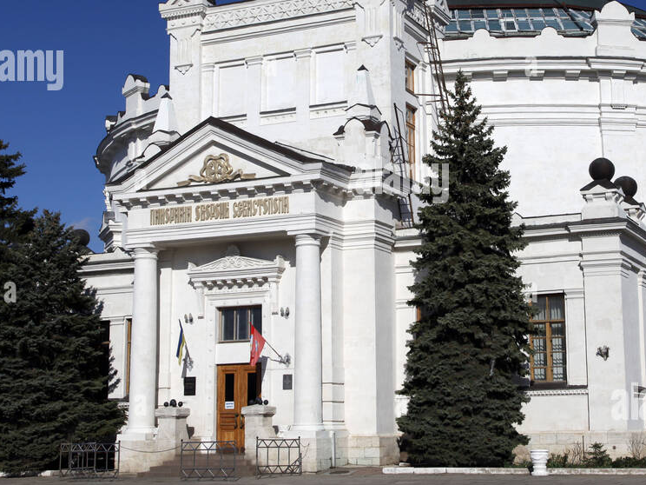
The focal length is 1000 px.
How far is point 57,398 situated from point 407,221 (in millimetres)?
11744

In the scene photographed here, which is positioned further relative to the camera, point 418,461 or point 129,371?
point 129,371

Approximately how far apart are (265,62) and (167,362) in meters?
10.4

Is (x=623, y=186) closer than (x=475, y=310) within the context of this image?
No

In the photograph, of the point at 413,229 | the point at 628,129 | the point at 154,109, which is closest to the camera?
the point at 413,229

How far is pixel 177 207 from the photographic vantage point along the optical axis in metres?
30.3

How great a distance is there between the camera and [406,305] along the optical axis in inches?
1167

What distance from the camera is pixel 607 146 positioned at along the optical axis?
3558cm

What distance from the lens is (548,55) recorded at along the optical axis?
35.6 metres

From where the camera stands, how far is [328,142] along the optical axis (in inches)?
1252

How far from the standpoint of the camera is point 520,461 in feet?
87.3

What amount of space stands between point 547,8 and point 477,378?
68.5 feet

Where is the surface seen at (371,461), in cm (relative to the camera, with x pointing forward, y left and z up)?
(2773, -133, -601)

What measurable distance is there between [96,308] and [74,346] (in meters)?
2.59

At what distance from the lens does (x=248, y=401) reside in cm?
2965

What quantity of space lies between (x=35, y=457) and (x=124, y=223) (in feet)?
28.0

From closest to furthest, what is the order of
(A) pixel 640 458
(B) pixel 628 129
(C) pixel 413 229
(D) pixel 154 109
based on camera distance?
(A) pixel 640 458 → (C) pixel 413 229 → (B) pixel 628 129 → (D) pixel 154 109

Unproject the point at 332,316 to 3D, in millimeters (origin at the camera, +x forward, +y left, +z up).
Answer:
(28540, -291, -2101)

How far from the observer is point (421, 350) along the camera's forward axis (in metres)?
26.5

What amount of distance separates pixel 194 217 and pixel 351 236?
473cm

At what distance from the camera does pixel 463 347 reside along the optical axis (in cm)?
2556

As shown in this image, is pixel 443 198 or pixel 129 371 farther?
pixel 129 371

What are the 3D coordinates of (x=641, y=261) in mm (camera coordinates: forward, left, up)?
(29791, -9634, -572)
